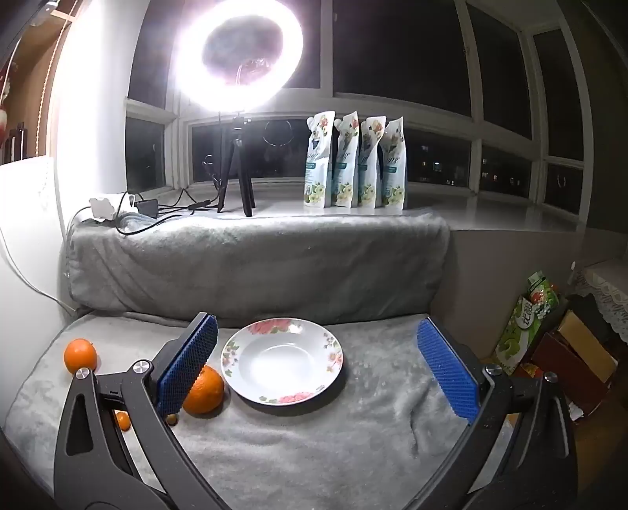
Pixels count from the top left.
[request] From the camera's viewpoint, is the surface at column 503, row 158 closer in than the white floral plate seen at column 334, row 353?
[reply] no
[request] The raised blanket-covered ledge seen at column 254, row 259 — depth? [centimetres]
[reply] 37.9
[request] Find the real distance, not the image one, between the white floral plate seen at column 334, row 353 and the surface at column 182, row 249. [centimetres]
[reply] 29.5
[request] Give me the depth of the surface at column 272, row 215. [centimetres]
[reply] 45.7
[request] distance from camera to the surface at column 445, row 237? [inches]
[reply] 15.9
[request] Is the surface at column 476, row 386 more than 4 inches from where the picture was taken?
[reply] no
